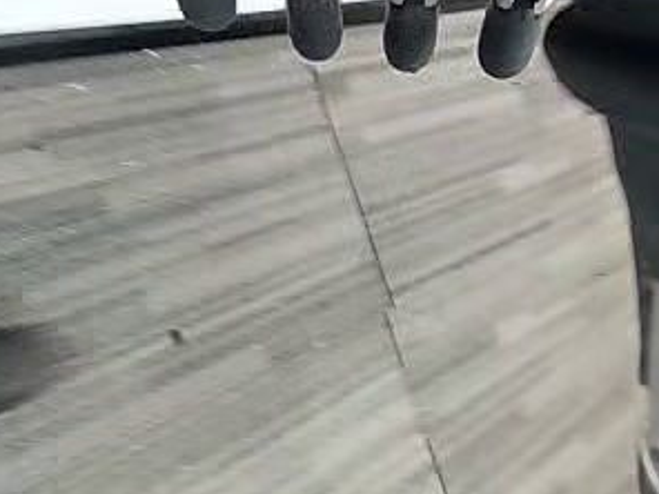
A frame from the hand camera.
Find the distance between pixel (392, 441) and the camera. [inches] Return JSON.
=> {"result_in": 30.3}
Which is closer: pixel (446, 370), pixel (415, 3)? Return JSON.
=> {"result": "pixel (415, 3)"}
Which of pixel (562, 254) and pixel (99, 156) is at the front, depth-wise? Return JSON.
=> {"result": "pixel (99, 156)"}
